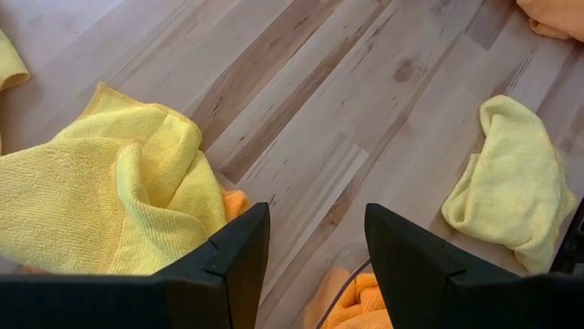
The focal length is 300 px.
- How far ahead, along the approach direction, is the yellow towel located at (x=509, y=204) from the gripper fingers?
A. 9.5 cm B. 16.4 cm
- B
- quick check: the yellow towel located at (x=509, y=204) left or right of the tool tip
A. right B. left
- A
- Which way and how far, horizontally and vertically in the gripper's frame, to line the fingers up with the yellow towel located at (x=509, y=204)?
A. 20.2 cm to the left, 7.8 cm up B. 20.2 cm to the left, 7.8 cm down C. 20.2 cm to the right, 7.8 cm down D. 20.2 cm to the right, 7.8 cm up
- C
